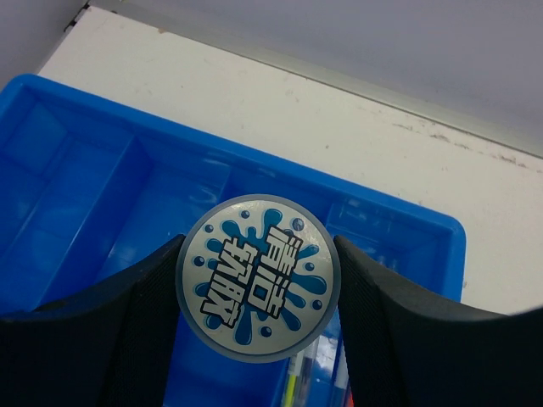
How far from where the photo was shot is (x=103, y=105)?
238mm

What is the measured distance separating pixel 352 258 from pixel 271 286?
0.032 meters

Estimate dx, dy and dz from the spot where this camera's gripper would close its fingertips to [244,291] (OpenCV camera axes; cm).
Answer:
(-0.4, 0.7, -2.7)

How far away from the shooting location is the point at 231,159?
0.237 meters

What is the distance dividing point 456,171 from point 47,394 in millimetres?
371

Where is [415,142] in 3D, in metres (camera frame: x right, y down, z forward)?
(0.145, -0.066, 0.344)

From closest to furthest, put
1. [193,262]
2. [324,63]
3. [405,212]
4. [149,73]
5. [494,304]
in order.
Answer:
1. [193,262]
2. [405,212]
3. [494,304]
4. [149,73]
5. [324,63]

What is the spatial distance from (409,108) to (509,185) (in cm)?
12.9

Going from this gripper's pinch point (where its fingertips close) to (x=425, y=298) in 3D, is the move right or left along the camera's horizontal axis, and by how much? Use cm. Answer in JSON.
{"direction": "right", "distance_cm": 4.3}

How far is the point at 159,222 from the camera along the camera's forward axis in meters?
0.292

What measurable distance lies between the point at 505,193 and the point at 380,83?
175 mm

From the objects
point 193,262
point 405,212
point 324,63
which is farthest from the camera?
point 324,63

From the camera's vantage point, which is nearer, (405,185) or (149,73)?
(405,185)

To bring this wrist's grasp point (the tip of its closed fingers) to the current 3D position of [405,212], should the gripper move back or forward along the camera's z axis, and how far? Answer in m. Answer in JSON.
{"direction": "forward", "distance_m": 0.075}

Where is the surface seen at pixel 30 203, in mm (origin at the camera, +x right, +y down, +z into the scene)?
(-213, -2, 282)

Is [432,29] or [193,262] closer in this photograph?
[193,262]

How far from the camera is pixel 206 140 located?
0.233 m

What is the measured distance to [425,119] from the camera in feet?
1.181

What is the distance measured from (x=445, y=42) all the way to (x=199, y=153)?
256 mm

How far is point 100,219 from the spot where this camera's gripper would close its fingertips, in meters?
0.163

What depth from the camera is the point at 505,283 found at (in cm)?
29.9

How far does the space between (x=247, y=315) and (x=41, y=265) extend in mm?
242

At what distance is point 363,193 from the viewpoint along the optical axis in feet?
0.744

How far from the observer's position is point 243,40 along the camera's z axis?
0.387 metres

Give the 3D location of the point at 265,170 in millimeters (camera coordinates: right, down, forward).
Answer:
(-8, -25, 232)

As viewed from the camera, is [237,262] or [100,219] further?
[100,219]

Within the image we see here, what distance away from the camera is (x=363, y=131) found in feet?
1.133
